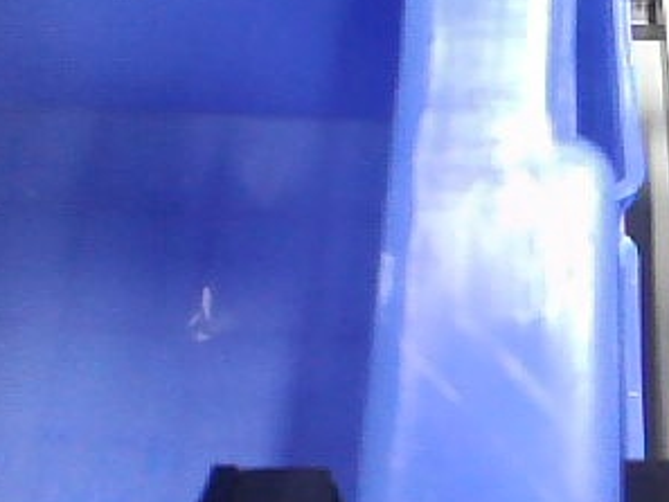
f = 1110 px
Please determine how far apart pixel (129, 462) and pixel (516, 10) are. [meters] Reply in plain English. I'd say 0.187 m.
Tell me the distance from the viewpoint to pixel (320, 95). [meters] Reply in plain English. Its depth is about 0.304 m.
How much distance separates the camera from pixel (116, 124), in meters? Reply in plain English. That's 0.312 m.
